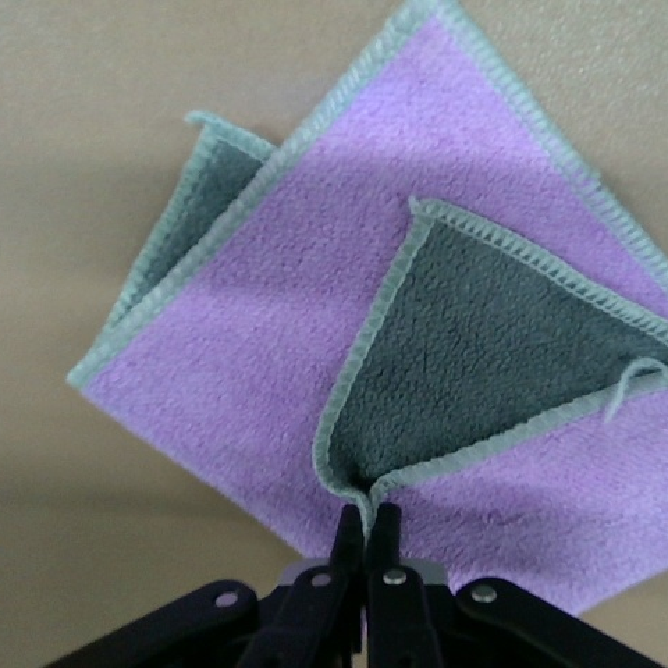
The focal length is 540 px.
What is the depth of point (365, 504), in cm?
15.5
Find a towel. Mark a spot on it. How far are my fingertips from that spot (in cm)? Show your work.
Where the fingertips would meet: at (372, 532), depth ≈ 16.4 cm
Towel: at (266, 348), depth ≈ 15.3 cm
Forward = object depth - fingertip depth = 15.3 - 16.4 = -1.1 cm
Right of the fingertips ≈ -3.0 cm
Down from the fingertips ≈ -5.6 cm
Total distance = √(forward² + right² + down²) = √((-1.1)² + (-3.0)² + (-5.6)²) = 6.4 cm
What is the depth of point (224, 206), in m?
0.143
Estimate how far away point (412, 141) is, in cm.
13.2
